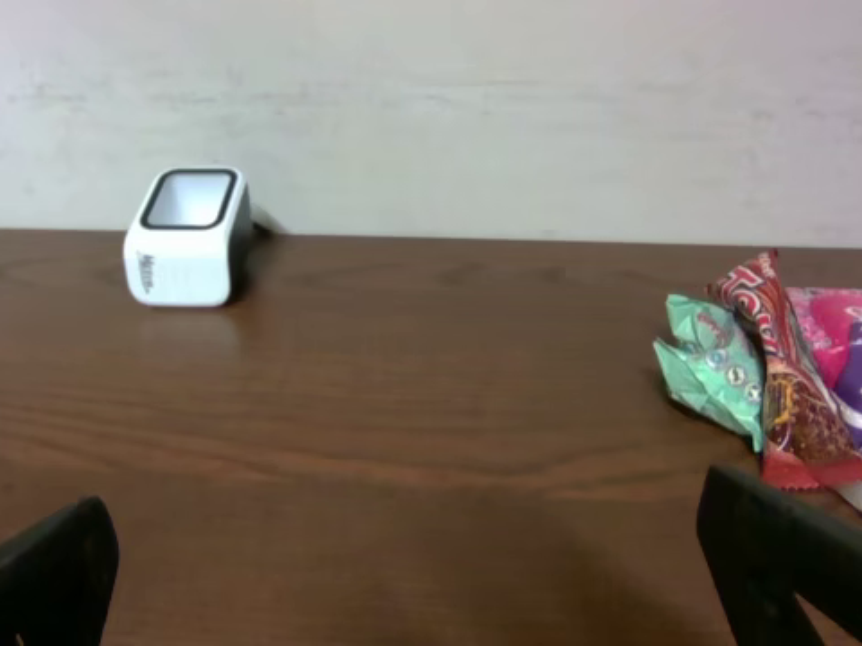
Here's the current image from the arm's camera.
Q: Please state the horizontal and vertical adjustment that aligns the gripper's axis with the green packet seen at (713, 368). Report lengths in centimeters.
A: 19.5 to the right and 10.0 down
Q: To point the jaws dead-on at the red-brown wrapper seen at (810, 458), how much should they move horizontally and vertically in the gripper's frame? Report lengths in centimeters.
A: 22.2 to the right and 12.2 down
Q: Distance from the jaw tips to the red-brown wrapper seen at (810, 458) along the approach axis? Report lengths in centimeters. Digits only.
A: 17.7
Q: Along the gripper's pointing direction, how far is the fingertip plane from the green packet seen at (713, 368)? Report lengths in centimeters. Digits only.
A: 23.6
